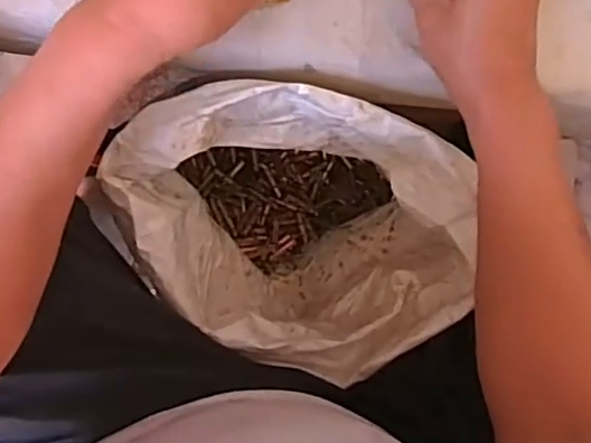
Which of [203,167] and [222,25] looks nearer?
[222,25]

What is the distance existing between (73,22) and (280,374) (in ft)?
1.134

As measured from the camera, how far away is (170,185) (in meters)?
0.549

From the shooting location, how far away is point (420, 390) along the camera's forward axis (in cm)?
53.0

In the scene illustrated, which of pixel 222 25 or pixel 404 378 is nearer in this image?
pixel 222 25

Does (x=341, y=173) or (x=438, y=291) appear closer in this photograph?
(x=438, y=291)

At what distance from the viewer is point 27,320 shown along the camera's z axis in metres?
0.386

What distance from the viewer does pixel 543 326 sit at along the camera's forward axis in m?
0.412

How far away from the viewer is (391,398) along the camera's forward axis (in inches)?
21.26

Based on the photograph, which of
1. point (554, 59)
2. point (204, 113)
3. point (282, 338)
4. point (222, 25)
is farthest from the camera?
point (282, 338)

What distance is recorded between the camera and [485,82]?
1.408 ft

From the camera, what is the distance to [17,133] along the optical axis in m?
0.330

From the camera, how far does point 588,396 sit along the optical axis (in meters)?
0.389

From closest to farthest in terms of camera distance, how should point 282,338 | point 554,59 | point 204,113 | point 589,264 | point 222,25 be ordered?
point 222,25
point 589,264
point 204,113
point 554,59
point 282,338

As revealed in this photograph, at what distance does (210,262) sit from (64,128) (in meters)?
0.278

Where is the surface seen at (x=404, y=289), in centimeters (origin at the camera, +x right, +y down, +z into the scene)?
(10.1, 6.3, 60.3)

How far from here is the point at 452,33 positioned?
435mm

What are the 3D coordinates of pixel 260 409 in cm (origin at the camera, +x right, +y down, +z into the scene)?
(-2.5, 13.4, 45.9)

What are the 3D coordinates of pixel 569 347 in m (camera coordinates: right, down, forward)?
(0.168, 0.077, 0.401)

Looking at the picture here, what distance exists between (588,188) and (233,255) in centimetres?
74.0

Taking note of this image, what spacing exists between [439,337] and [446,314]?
19 millimetres

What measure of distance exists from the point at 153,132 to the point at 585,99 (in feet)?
1.108

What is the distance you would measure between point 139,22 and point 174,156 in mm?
148
